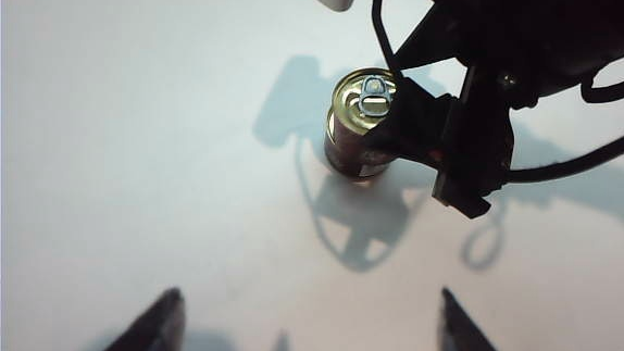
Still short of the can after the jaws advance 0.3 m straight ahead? No.
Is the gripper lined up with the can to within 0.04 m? No.
